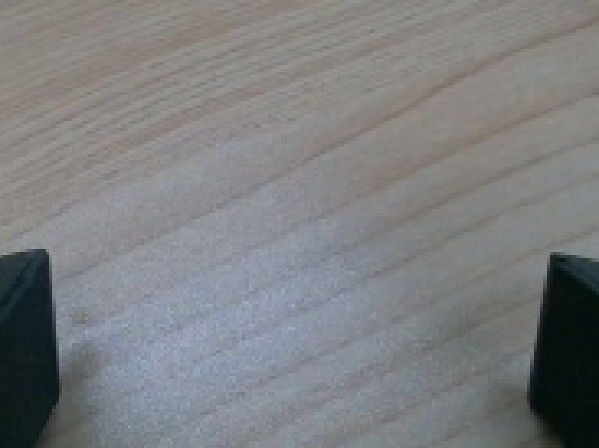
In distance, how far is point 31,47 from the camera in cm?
13.7

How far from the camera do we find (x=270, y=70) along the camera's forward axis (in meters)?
0.14

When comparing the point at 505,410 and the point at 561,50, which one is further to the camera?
the point at 561,50

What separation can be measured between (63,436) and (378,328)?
50mm

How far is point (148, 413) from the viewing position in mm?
102

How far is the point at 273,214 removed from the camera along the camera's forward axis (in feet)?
0.40

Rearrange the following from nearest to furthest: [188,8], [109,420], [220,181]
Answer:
[109,420], [220,181], [188,8]

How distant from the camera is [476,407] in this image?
10.7 cm

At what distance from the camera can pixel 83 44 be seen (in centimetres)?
13.8

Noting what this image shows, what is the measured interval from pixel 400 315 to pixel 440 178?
0.03 meters

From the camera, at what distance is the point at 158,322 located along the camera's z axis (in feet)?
0.36

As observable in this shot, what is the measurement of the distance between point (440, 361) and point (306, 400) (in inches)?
0.86

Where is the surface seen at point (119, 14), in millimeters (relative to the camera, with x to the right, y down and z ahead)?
(-37, -42, 143)

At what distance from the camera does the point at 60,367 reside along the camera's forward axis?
10.5cm

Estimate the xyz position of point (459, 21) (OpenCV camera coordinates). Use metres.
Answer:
(0.032, -0.041, 0.149)

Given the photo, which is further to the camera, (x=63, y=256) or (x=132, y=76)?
(x=132, y=76)

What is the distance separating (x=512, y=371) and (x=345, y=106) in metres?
0.06

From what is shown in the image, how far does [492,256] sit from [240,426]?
0.05 m

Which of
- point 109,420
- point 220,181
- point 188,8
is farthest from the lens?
point 188,8

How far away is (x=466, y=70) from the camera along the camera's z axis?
0.468 feet

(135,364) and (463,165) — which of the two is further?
(463,165)

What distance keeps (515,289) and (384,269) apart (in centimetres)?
2.1

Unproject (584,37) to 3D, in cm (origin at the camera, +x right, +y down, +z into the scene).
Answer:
(5.6, -3.7, 15.0)
